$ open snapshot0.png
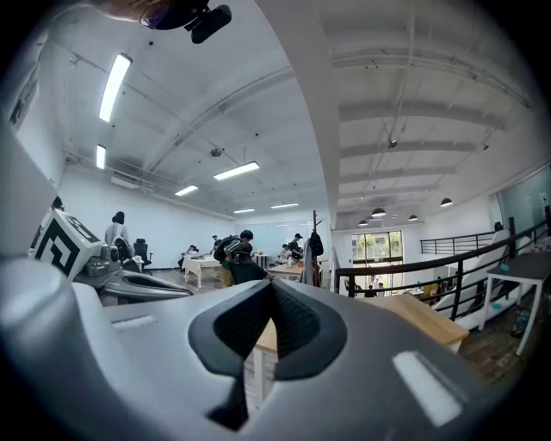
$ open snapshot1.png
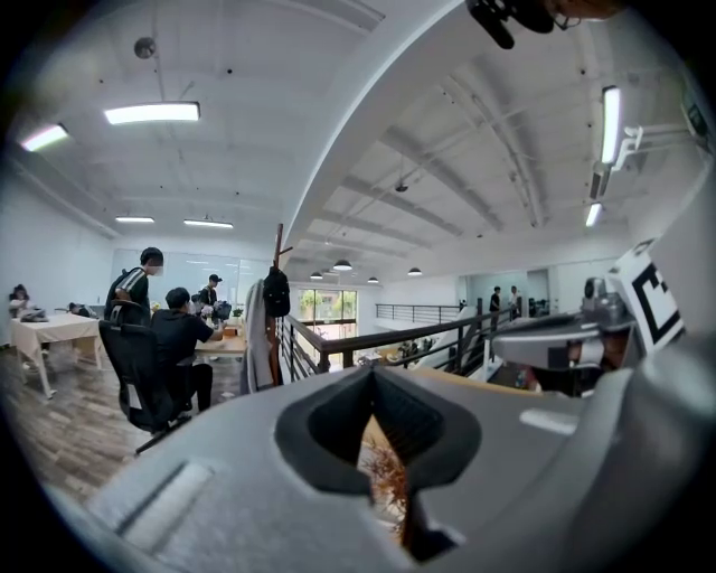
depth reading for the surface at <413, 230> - 5.42 m
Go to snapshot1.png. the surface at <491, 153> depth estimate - 1.97 m
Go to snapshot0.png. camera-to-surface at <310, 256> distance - 1.53 m
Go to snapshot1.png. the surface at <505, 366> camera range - 2.24 m
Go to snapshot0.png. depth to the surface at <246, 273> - 1.69 m
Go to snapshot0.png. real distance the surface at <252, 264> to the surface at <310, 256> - 0.78 m
